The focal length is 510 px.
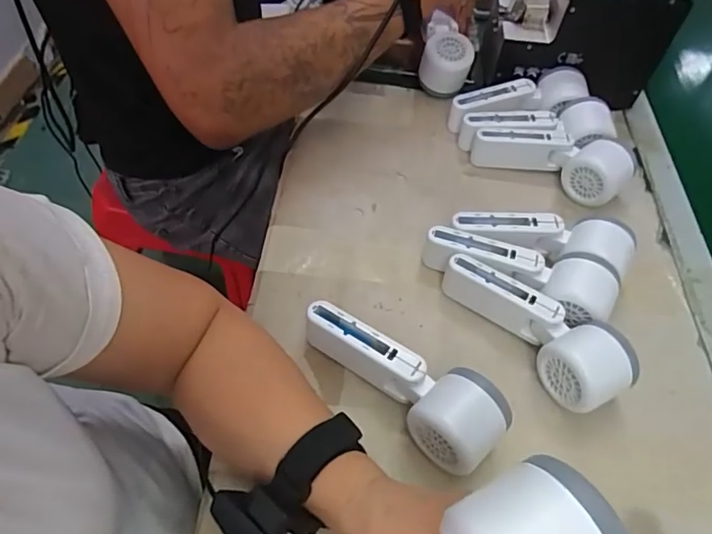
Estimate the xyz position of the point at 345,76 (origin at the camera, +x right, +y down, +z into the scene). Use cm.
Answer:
(-1.0, -18.3, 49.1)

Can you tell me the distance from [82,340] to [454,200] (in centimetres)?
38.1

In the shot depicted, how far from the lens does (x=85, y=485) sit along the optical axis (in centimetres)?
27.3

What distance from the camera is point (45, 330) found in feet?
0.831

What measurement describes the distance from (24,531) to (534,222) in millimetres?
429

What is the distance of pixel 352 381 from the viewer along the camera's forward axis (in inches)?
16.30

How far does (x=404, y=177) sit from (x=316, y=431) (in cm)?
31.9

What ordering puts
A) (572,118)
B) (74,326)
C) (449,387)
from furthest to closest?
1. (572,118)
2. (449,387)
3. (74,326)

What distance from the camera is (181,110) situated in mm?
454

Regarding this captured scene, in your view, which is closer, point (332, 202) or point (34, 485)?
point (34, 485)

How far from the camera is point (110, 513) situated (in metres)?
0.288

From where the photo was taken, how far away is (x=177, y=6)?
40.3 centimetres

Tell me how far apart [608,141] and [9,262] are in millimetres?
529

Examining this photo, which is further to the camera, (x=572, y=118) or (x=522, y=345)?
(x=572, y=118)

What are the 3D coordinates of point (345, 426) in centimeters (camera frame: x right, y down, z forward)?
(-0.7, 9.9, 31.8)

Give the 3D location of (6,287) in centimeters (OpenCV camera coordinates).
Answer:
(-15.4, 0.9, 22.6)

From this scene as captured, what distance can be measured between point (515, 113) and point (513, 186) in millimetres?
83

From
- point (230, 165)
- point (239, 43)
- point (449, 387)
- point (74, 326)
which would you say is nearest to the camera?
point (74, 326)

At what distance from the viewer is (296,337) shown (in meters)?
0.445

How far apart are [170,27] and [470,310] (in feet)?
1.135

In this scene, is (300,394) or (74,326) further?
(300,394)

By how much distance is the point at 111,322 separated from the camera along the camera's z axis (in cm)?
28.8

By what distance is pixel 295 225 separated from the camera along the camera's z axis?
496mm
